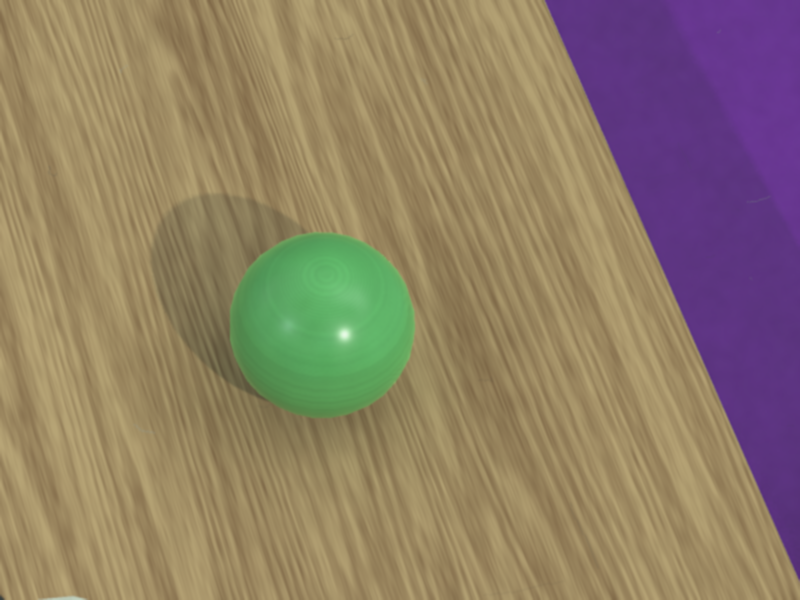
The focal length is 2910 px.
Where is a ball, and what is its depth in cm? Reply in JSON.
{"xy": [322, 325], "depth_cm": 86.0}
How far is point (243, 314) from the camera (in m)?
0.873
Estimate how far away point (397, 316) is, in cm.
87.3
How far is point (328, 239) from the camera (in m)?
0.878
